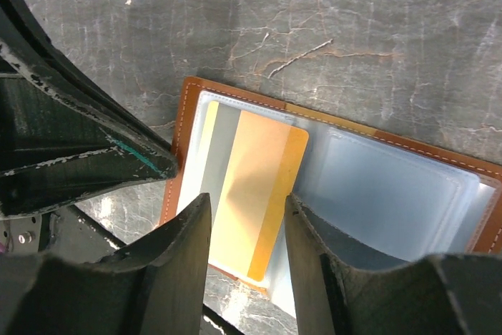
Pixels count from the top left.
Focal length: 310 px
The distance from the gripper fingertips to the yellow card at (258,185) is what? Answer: 1.1 cm
